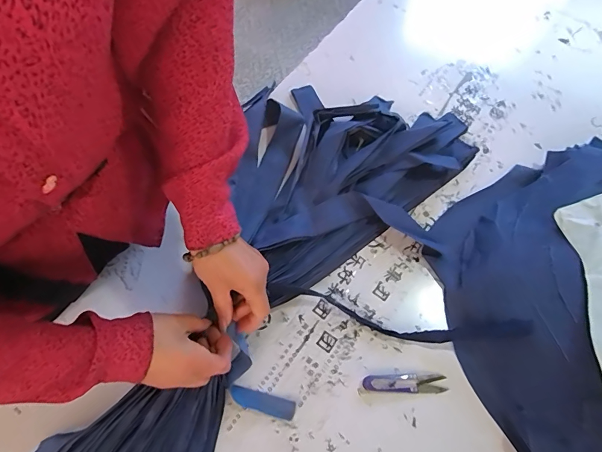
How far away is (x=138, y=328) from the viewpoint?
0.37 metres

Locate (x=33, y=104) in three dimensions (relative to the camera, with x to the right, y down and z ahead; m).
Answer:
(-0.144, -0.065, 0.213)

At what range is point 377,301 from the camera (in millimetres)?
544

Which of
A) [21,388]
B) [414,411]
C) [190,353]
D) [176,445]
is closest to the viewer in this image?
[21,388]

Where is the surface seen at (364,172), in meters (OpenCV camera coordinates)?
(0.093, -0.079, 0.583)

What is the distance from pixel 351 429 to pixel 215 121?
38.3cm

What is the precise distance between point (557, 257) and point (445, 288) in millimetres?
142

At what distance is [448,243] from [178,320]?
0.39m

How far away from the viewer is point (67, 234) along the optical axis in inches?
15.09

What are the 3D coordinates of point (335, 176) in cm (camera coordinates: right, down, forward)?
(5.0, -7.2, 57.5)

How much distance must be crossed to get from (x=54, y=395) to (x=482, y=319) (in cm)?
48.2

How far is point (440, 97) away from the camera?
0.70 metres

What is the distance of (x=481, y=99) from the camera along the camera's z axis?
0.71 metres

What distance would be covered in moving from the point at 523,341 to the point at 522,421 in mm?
90

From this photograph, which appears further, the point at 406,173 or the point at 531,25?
the point at 531,25

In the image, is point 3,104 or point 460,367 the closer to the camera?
point 3,104

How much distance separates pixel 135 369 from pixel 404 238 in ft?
1.28

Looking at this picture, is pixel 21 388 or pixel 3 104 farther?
pixel 21 388

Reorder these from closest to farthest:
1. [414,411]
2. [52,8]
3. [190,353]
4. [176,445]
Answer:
[52,8], [190,353], [176,445], [414,411]

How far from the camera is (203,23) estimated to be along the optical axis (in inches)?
12.23

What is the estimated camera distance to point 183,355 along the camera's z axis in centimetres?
39.0

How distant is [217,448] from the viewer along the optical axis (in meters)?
0.45

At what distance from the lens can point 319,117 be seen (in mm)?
622
